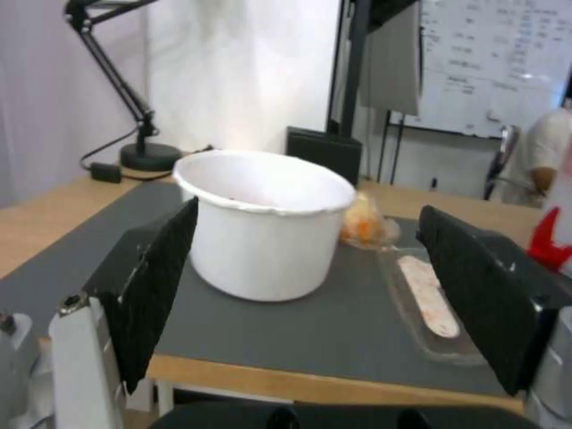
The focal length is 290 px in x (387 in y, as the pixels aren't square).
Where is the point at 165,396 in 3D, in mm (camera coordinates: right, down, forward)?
(-433, 490, 1022)

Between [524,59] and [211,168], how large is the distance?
3.284 metres

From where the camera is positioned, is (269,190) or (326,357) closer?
(326,357)

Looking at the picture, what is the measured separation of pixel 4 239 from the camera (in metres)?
0.354

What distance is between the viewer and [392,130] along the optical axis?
113.56 inches

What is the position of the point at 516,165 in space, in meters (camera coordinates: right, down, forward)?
(1.643, -0.260, 2.025)

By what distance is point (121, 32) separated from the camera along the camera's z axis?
2.544 feet

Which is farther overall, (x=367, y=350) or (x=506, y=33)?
(x=506, y=33)

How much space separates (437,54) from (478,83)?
446 millimetres

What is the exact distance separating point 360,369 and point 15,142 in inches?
42.55

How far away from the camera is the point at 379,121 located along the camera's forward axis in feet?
9.410

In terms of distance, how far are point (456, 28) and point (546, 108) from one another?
1055 mm

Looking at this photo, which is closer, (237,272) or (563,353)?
(563,353)

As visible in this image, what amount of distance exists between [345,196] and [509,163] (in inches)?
91.81

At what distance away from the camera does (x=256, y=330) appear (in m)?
0.293

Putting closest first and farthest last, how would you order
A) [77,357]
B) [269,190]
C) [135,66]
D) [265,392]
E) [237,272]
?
[77,357], [265,392], [237,272], [269,190], [135,66]

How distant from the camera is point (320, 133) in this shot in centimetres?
79.9

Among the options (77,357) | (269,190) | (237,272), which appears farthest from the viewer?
(269,190)

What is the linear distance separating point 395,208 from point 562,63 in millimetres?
3096

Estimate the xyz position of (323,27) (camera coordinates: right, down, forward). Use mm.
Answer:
(103, -389, 794)

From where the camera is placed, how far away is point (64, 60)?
794 millimetres

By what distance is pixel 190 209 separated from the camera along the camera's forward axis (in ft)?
0.392

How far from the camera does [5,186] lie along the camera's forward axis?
2.705 ft
